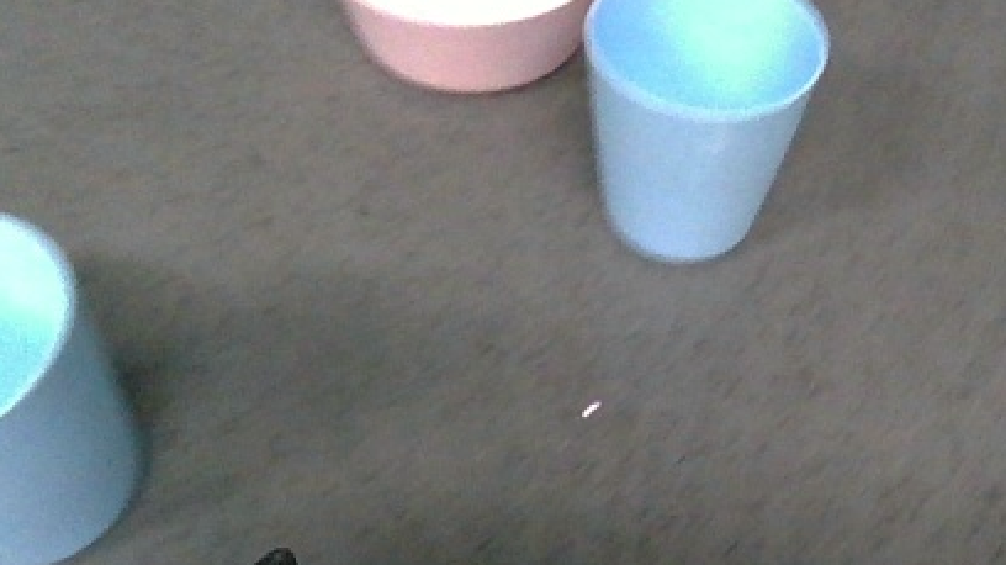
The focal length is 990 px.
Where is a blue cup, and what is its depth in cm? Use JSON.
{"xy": [706, 45], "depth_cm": 34.6}
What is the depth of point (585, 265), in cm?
35.6
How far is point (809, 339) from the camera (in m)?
0.34
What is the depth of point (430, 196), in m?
0.37
